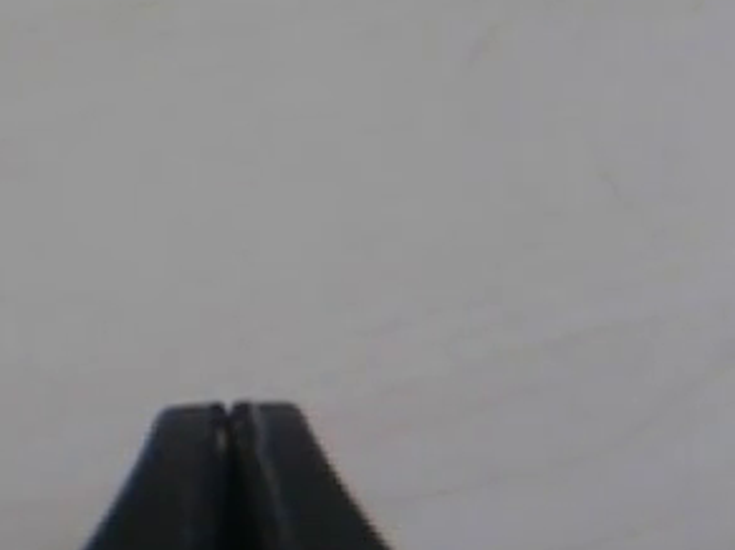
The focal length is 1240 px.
The picture puts the point at (160,1) at a depth of 8.5 inches.
The distance from the camera to the point at (142,97) is 8.3 inches.
The point at (496,306) lies at roughly 8.5 inches from the camera.
Seen from the camera, the point at (367,258) lies at a depth of 8.4 inches.
In camera coordinates, the point at (119,180) has a depth of 8.2 inches.
Between the point at (119,180) and the point at (167,384), the distance is 1.4 inches.
